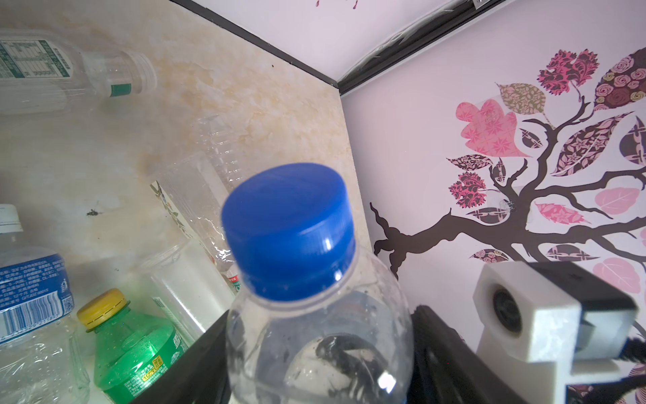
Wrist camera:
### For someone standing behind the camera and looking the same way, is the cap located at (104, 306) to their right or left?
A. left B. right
A

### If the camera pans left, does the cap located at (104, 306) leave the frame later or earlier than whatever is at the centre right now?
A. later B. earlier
A

